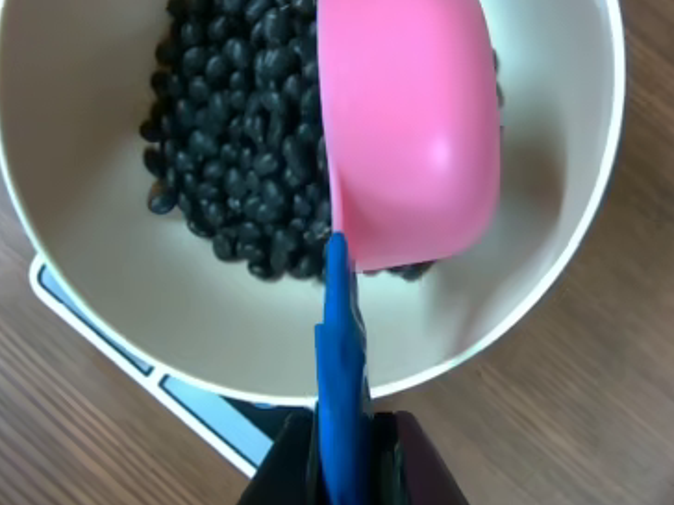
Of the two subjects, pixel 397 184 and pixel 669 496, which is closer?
pixel 397 184

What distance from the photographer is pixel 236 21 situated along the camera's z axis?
7.89 inches

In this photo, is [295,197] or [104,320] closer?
[104,320]

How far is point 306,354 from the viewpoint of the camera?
0.597ft

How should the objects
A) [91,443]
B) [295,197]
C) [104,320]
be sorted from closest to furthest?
[104,320] → [295,197] → [91,443]

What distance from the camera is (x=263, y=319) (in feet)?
0.652

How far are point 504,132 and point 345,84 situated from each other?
0.094 metres

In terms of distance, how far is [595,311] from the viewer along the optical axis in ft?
0.804

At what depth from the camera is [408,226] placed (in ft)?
0.432

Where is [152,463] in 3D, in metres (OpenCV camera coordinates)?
(-0.088, 0.101, 0.295)

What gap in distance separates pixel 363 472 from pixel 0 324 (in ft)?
0.916

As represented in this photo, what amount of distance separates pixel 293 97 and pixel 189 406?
0.147 metres

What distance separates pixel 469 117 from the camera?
0.124 meters

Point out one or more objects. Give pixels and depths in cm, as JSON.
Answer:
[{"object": "pink plastic scoop", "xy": [410, 113], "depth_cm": 12.4}, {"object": "tiny round black beads", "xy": [224, 113], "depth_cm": 20.3}, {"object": "round white bowl", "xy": [560, 259], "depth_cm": 14.5}]

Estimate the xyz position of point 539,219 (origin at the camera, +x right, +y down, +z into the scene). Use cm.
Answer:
(5.6, -0.9, 16.4)

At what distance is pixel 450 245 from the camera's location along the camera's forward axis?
137 millimetres

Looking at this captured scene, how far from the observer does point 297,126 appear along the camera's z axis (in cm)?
19.5

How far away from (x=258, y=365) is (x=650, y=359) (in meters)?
0.166
